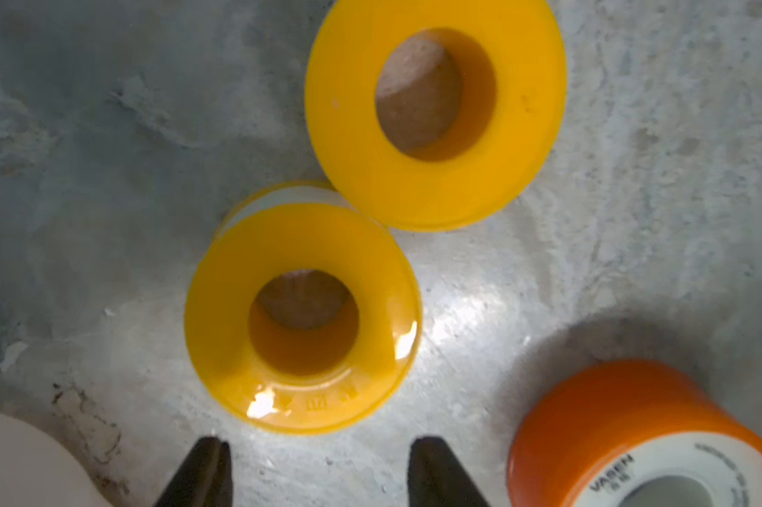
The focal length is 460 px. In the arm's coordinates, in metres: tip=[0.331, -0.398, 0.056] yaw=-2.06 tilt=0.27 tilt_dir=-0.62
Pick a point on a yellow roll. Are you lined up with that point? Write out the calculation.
Yellow roll: pixel (303, 382)
Where the gripper would land: (318, 382)
Error right in the image ≈ -0.003 m
Error up in the image ≈ -0.001 m
Image right, in the arm's axes = (cos(yaw), sin(yaw)) = (cos(-2.06), sin(-2.06)) = (-0.470, -0.883)
Image up, in the arm's axes = (-sin(yaw), cos(yaw)) = (0.883, -0.470)
Move = error right * image right + error up * image up = -0.003 * (-0.470, -0.883) + (-0.001) * (0.883, -0.470) = (0.001, 0.003) m
Goal = tip + move = (0.331, -0.398) + (0.001, 0.003) = (0.332, -0.395) m
Length of the move = sqrt(0.001^2 + 0.003^2) = 0.003 m
Lined up (within 0.02 m)? 0.003 < 0.02, so yes
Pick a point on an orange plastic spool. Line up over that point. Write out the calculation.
Orange plastic spool: pixel (651, 495)
Where the gripper would land: (318, 382)
Error right in the image ≈ 0.099 m
Error up in the image ≈ -0.040 m
Image right, in the arm's axes = (cos(yaw), sin(yaw)) = (cos(-2.06), sin(-2.06)) = (-0.470, -0.883)
Image up, in the arm's axes = (-sin(yaw), cos(yaw)) = (0.883, -0.470)
Move = error right * image right + error up * image up = 0.099 * (-0.470, -0.883) + (-0.040) * (0.883, -0.470) = (-0.082, -0.069) m
Goal = tip + move = (0.331, -0.398) + (-0.082, -0.069) = (0.249, -0.467) m
Length of the move = sqrt((-0.082)^2 + (-0.069)^2) = 0.107 m
Lined up to begin with (within 0.02 m)? 0.107 >= 0.02, so no
